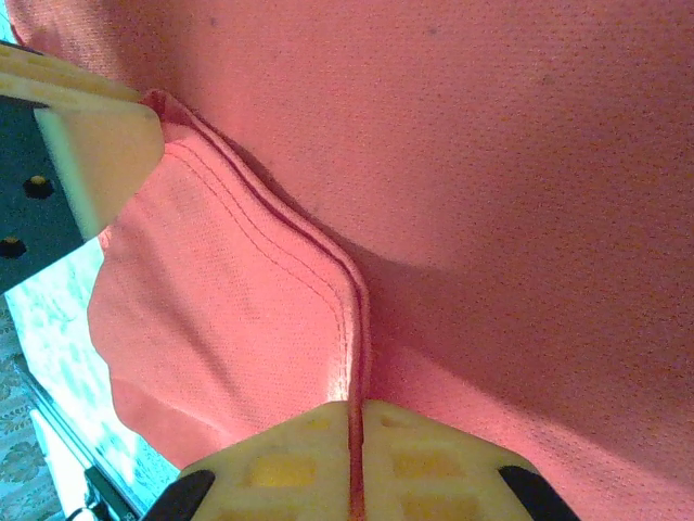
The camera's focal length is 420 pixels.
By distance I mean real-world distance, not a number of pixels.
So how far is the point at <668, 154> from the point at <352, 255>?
Looks like 7.0 centimeters.
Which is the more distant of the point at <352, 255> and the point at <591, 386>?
The point at <352, 255> is the farther one.
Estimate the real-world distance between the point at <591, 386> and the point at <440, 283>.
Somewhere around 3.7 centimeters.
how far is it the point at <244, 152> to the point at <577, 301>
Straight line: 9.8 centimeters.
